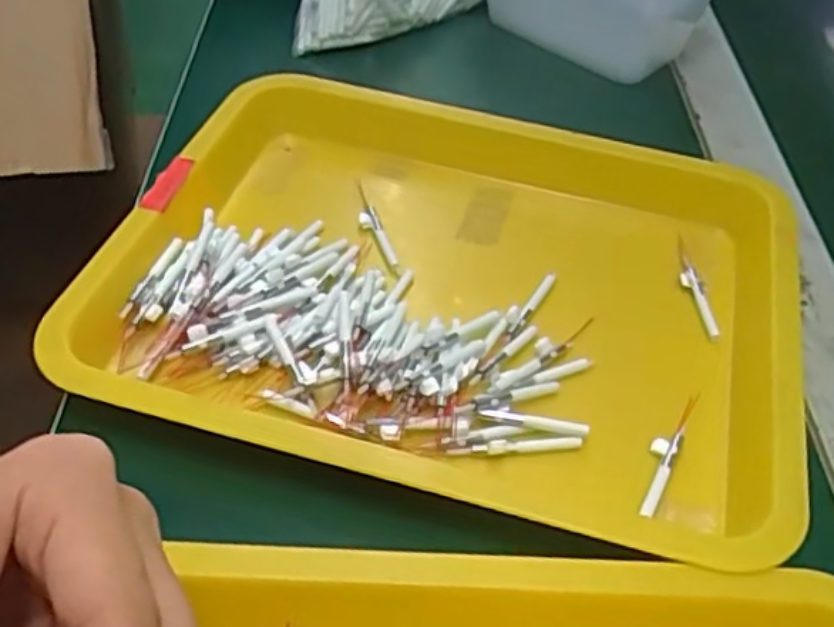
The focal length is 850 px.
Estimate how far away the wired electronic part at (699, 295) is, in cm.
45.4
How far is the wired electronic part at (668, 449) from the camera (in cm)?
37.8
